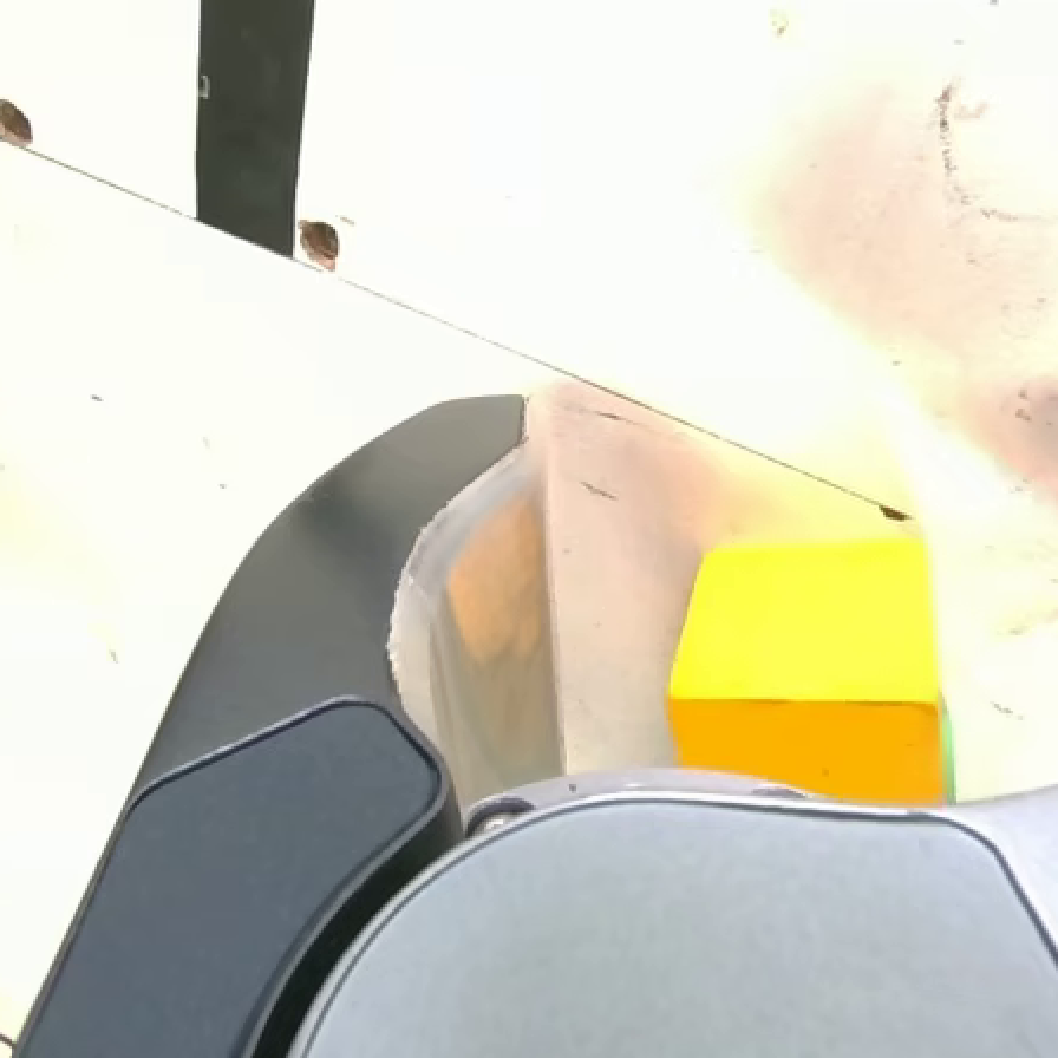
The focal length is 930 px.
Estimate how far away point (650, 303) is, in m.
0.153
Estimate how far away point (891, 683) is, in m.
0.133
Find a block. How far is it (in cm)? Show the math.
Position in the image: (806, 669)
Edge pixels: (672, 684), (936, 669)
Size in the image = sqrt((936 - 672)^2 + (684 - 669)^2) = 264 px
True size: about 3.9 cm
Depth = focal length * true size / size in the image = 930 * 3.9 / 264 = 13.7 cm
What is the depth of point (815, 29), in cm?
12.4
